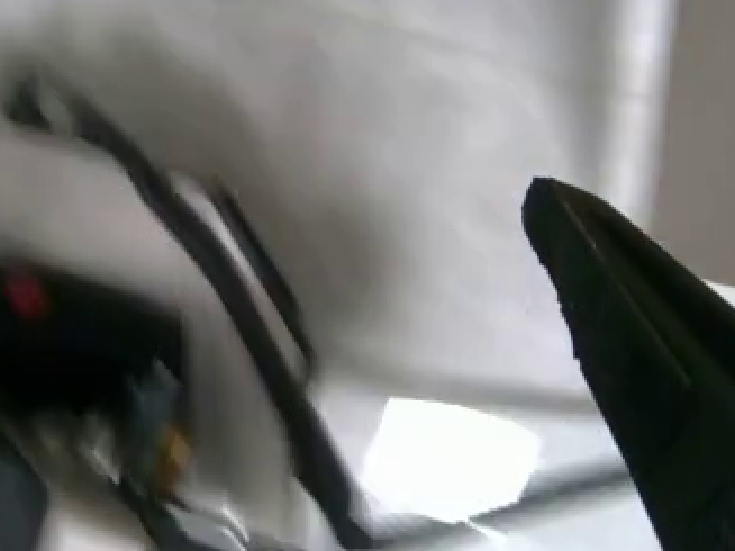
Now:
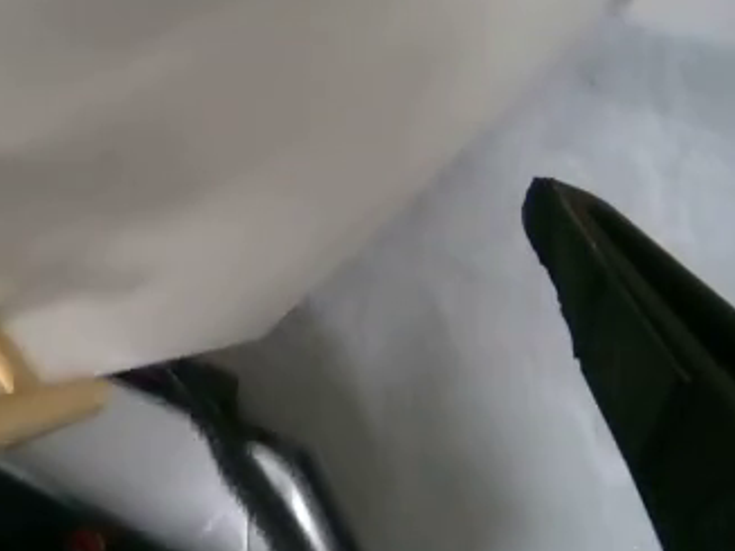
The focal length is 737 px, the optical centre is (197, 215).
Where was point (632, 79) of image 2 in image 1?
out of view
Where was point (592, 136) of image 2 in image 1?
out of view
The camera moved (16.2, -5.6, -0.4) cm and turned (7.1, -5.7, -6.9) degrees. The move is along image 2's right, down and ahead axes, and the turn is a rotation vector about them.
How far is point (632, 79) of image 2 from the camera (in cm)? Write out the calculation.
Same point in image 1: out of view, so can't triangulate
Estimated depth ≈ 66.7 cm
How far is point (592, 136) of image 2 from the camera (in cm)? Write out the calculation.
Same point in image 1: out of view, so can't triangulate
Estimated depth ≈ 67.8 cm
